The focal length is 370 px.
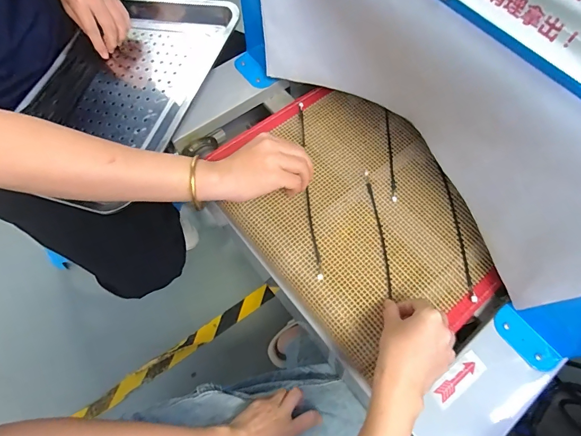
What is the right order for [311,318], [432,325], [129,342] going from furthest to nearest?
[129,342] > [311,318] > [432,325]

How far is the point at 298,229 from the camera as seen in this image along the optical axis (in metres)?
0.494

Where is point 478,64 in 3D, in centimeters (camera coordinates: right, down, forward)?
(16.2, -13.1, 30.9)

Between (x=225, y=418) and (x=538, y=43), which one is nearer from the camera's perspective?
(x=538, y=43)

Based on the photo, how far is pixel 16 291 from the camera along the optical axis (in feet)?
5.889

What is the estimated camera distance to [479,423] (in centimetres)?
38.8

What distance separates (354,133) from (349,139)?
0.047ft

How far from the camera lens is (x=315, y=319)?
46.9cm

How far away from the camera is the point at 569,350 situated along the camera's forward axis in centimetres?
39.1

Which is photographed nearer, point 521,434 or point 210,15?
point 210,15

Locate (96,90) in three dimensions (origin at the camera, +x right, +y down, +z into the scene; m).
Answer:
(-0.311, -0.205, 0.605)

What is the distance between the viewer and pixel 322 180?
1.701ft

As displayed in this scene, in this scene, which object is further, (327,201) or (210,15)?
(210,15)

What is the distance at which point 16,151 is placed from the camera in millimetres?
357

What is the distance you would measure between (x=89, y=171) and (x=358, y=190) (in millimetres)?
326

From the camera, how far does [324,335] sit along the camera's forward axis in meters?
0.467

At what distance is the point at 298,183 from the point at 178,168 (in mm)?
142

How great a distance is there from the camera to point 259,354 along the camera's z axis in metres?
0.971

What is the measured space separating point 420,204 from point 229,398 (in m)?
0.378

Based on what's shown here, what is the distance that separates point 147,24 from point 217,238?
63.9 cm

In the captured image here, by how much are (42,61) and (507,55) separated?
0.658m

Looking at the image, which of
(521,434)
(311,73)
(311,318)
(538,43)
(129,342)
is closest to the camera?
(538,43)

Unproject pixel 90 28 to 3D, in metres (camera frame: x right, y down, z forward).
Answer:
(-0.317, -0.301, 0.597)
